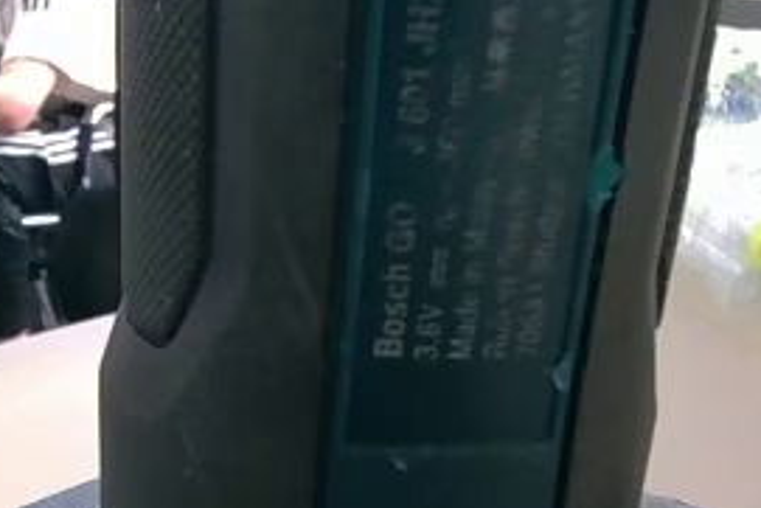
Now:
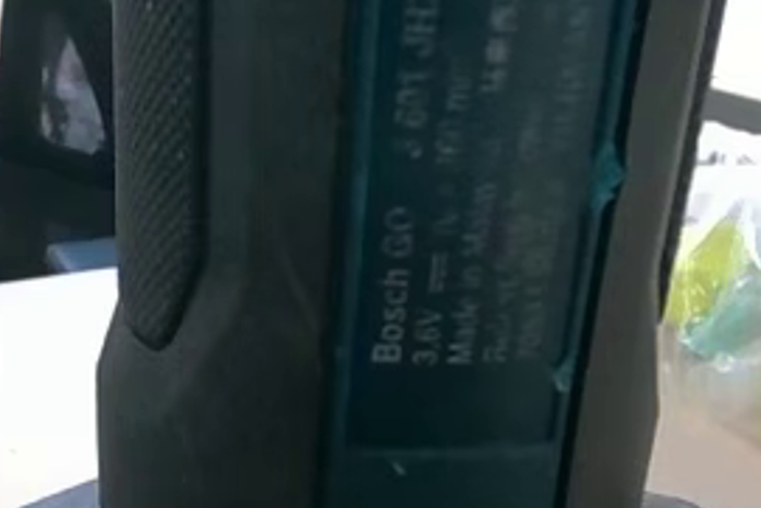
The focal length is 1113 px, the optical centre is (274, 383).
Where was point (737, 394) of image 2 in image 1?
out of view
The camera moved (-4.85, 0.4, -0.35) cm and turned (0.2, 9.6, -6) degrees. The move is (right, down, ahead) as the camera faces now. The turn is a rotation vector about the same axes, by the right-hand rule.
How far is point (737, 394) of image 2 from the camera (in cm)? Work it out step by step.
Same point in image 1: out of view, so can't triangulate
Depth ≈ 51.1 cm
